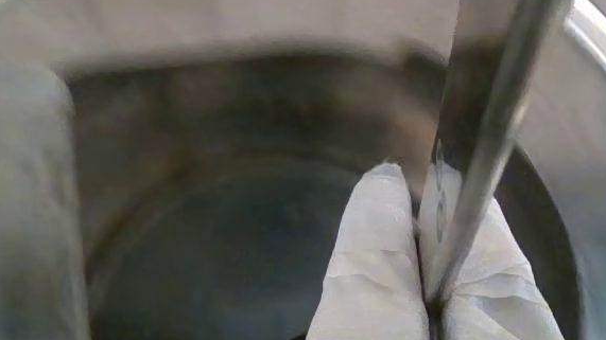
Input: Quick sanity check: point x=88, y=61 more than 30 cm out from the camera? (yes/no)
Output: No
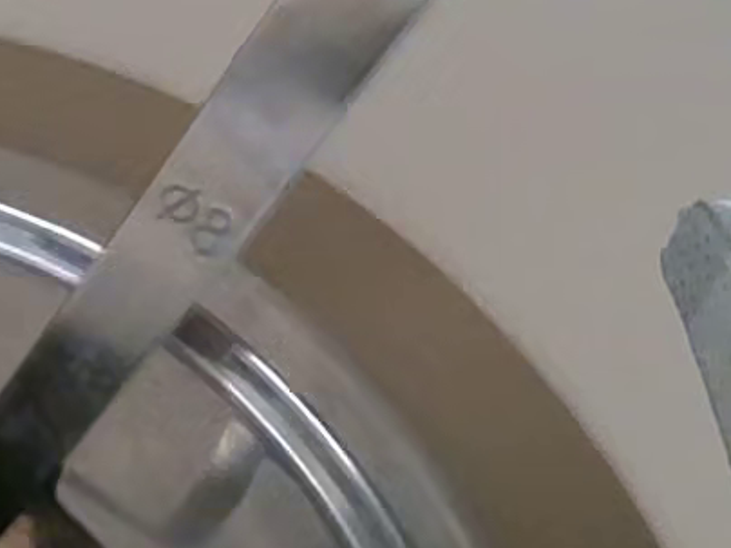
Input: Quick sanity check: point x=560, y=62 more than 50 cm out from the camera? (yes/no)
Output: No
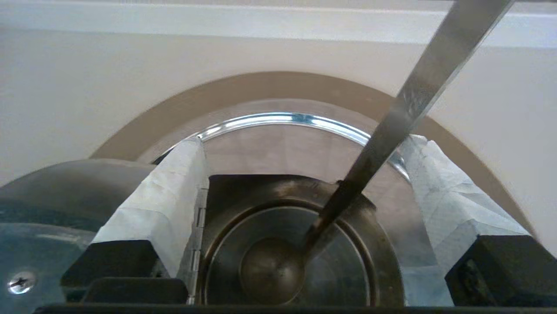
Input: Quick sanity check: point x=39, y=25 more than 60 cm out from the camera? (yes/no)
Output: No
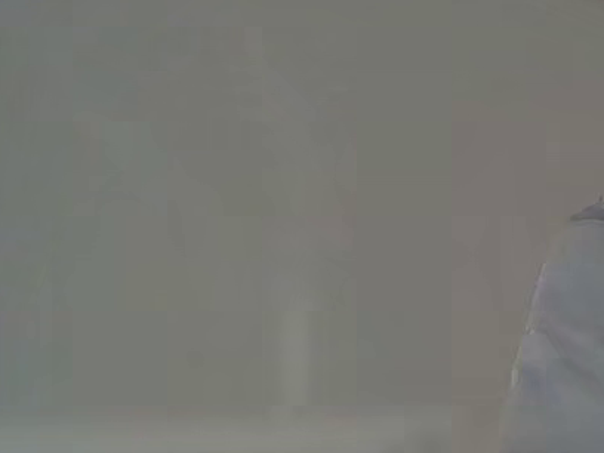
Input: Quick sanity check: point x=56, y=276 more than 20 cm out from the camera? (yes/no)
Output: Yes
